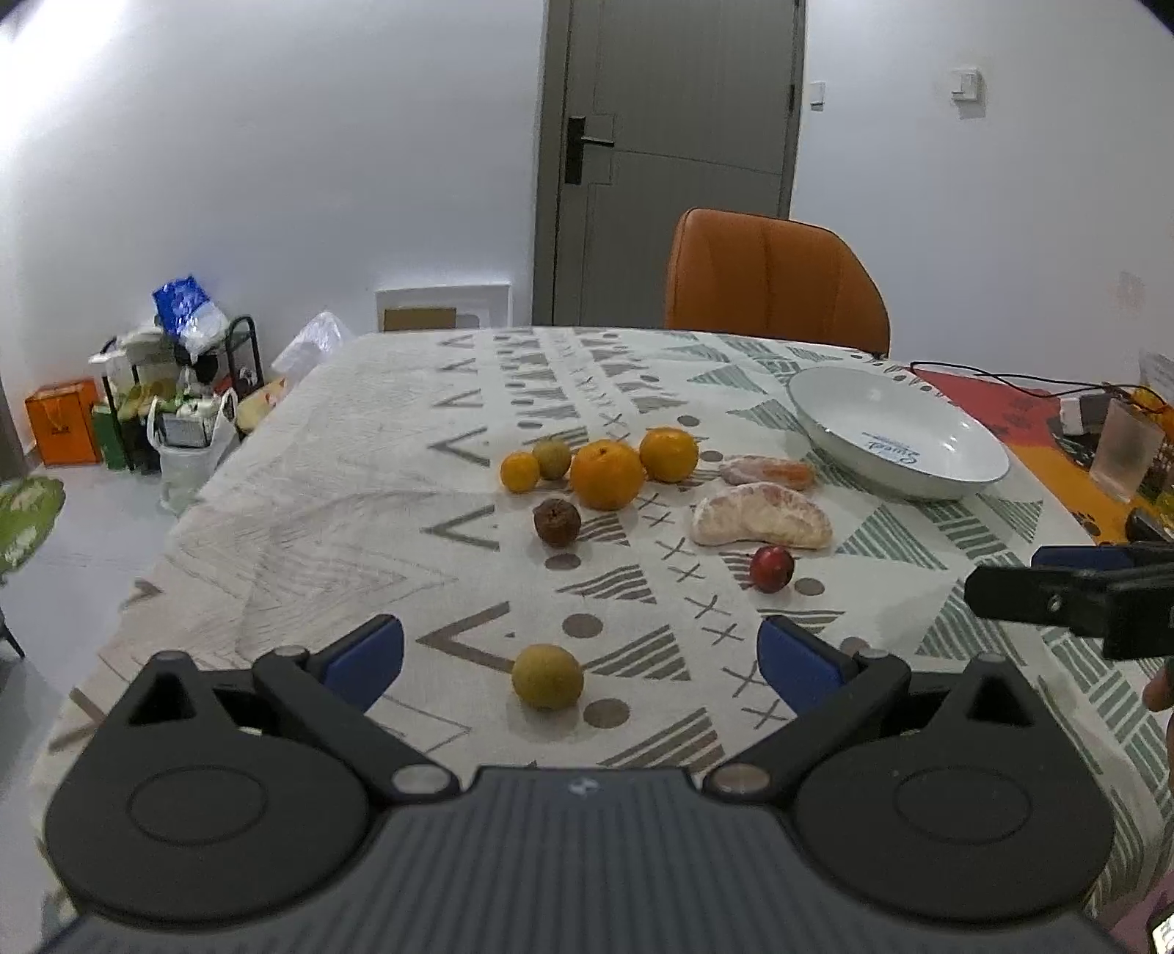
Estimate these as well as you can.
The dark brown fruit seen at (556,523) measures 2.5 centimeters across.
The physical width of the yellow-green fruit seen at (547,676) comes out to 2.8 centimeters.
The nearer to the camera, of the patterned tablecloth seen at (412,470) and the orange chair seen at (775,283), is the patterned tablecloth.
The estimated depth of the empty white bowl seen at (899,434) from the camera is 43.9 centimeters.
Weighing the rack seen at (177,382) against the dark brown fruit seen at (556,523) for camera distance, the nearer is the dark brown fruit.
Measured point to point, the red fruit seen at (771,567) and the rack seen at (177,382) are 204.2 centimeters apart.
